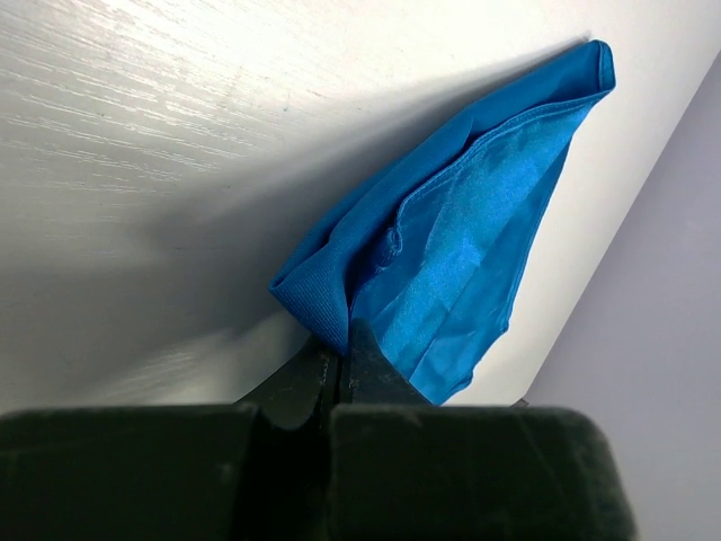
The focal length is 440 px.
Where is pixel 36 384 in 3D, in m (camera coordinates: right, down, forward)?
(-0.078, 0.026, 0.104)

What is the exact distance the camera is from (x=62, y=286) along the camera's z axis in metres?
0.098

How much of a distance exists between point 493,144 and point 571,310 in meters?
0.561

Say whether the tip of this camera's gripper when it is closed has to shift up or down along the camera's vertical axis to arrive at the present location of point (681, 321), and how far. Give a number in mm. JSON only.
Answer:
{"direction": "down", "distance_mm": 49}

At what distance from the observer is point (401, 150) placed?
16.6 cm

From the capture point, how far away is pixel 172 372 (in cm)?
13.4

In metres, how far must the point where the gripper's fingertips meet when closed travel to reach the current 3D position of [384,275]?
0.032

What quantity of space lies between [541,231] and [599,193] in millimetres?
141

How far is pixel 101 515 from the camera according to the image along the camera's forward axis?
3.0cm

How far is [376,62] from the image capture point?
0.442 feet

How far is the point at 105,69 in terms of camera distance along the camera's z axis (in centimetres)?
8.4

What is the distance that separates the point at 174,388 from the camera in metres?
0.138

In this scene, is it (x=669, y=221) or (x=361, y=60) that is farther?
(x=669, y=221)

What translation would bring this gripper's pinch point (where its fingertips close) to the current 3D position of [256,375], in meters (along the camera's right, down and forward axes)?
(-0.035, 0.021, 0.016)

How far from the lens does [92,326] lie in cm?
10.7

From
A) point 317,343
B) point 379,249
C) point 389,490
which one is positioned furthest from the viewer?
point 379,249

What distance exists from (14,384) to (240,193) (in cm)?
7.0

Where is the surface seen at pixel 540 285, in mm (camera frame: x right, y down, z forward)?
(177, 9, 440)

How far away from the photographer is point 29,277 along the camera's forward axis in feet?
0.301

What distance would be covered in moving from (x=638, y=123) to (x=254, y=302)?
439 millimetres

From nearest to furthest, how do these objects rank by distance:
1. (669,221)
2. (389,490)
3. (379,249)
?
1. (389,490)
2. (379,249)
3. (669,221)

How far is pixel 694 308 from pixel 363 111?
0.688 metres

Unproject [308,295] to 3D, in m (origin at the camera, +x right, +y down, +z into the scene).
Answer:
(-0.016, 0.005, 0.125)

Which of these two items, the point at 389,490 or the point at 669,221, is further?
the point at 669,221

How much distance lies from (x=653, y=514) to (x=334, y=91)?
826 millimetres

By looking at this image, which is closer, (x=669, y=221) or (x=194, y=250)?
(x=194, y=250)

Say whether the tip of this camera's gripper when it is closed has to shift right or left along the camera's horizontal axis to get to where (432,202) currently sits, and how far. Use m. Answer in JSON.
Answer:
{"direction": "right", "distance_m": 0.033}
